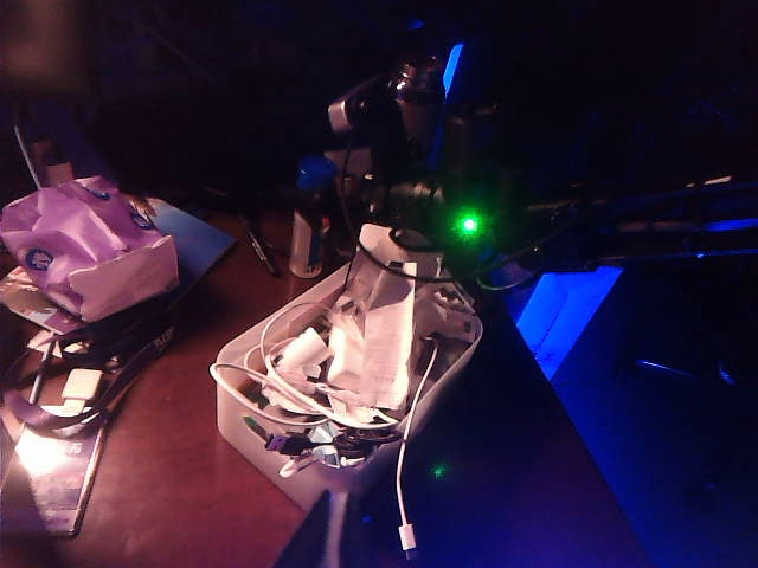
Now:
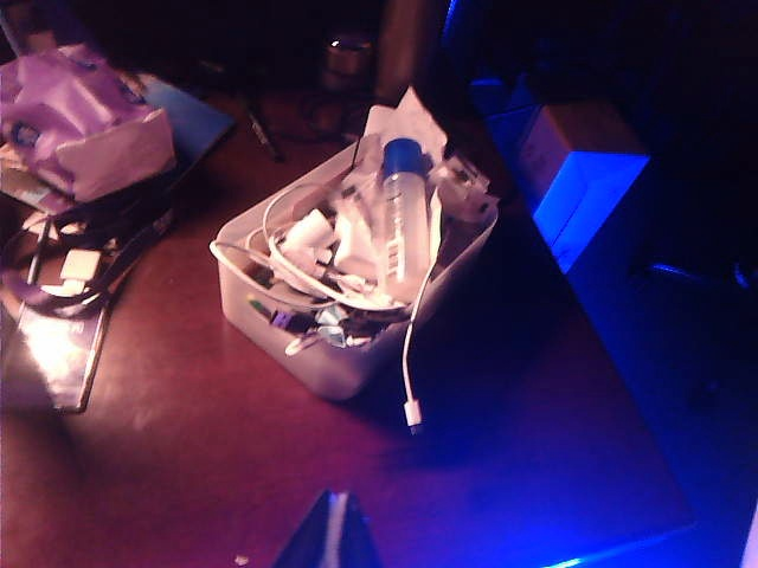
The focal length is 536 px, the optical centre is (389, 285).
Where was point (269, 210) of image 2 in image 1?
[267, 328]
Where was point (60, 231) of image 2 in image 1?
[64, 349]
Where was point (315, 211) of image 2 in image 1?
[310, 329]
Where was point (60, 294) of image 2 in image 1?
[61, 413]
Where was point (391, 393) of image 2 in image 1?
[384, 512]
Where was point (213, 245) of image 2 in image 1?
[213, 367]
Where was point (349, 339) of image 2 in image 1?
[343, 459]
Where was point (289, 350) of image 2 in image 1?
[284, 472]
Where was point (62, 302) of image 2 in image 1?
[61, 422]
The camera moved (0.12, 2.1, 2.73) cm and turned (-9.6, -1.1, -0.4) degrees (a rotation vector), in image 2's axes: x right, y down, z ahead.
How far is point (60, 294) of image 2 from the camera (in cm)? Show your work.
Match in image 1: (61, 413)
Lens distortion: small
Without the rotation = (61, 413) rotated by (9.6, 1.1, 0.4) degrees = (82, 318)
Shift in y = 318 − 294 = 24 px
Pixels from centre = 318 − 285 = 33 px
Depth = (focal length × move down − pixels from centre × move ahead) / shift = (536 × 2.1 − 33 × 2.73) / 24 = (1125.6 − 90.09) / 24 = 1035.51 / 24 = 43.1 cm
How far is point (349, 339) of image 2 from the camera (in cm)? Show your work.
Match in image 1: (343, 459)
Lens distortion: small
Without the rotation = (343, 459) rotated by (9.6, 1.1, 0.4) degrees = (354, 364)
Shift in y = 364 − 339 = 25 px
Pixels from centre = 364 − 285 = 79 px
Depth = (focal length × move down − pixels from centre × move ahead) / shift = (536 × 2.1 − 79 × 2.73) / 25 = (1125.6 − 215.67) / 25 = 909.93 / 25 = 36.4 cm
